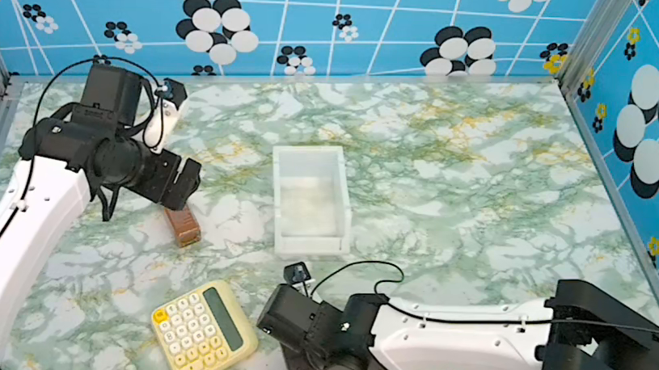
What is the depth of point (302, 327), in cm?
66.8
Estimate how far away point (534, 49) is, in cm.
119.9
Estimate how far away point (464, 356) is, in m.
0.533
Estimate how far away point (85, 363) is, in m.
0.869
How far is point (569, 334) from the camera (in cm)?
49.4
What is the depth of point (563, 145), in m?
1.117
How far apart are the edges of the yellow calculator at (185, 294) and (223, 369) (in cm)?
12.2
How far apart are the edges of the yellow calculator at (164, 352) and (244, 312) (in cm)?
12.9
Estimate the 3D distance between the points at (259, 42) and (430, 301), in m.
0.589
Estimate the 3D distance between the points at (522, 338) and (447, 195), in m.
0.578
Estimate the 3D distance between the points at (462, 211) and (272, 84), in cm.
44.8
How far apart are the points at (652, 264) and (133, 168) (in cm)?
90.0
